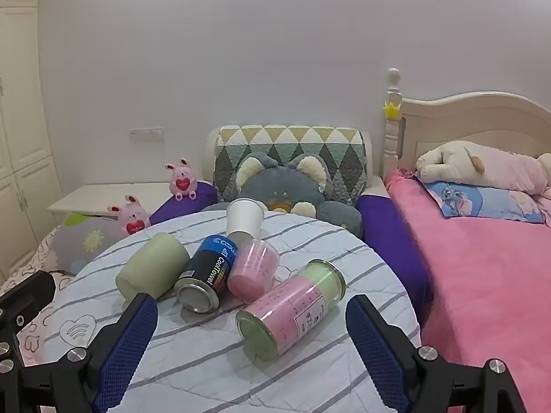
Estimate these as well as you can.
- Determine whether the pale green cup at (x=152, y=268) must move left or right to become horizontally centred in the image.
- Right
- Where the pink cup at (x=253, y=270) currently is, that's where the white paper cup at (x=244, y=217) should go; what's the move in the camera's left/right, up/down and forward/back directions?
- Right 1.5cm, then down 7.2cm, then back 12.1cm
- The white paper cup at (x=244, y=217) stays where it is. Does the pink-and-green cup at (x=291, y=308) need to move up or down in the image to get there?
- Up
